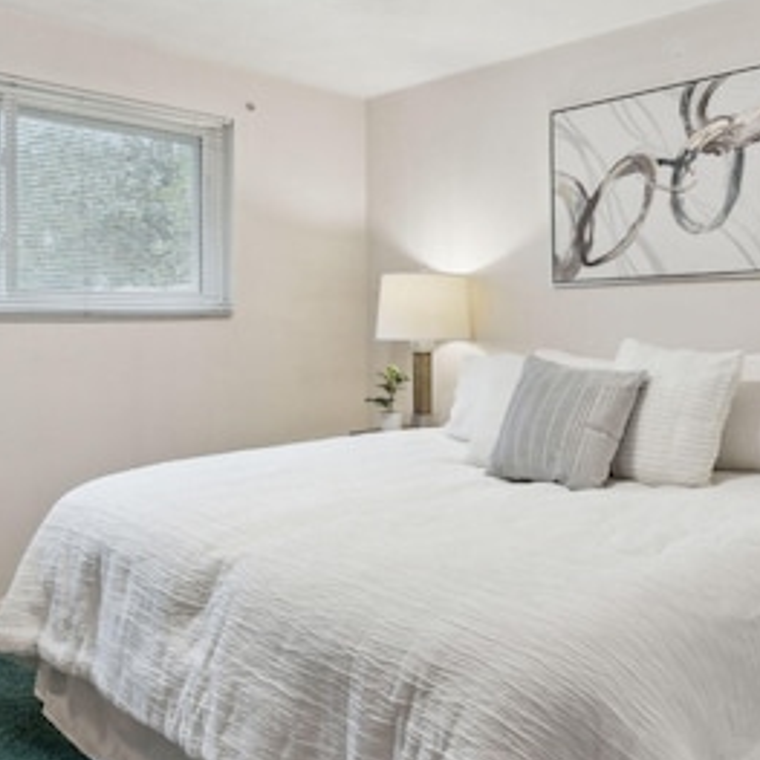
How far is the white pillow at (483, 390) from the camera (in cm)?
302.3
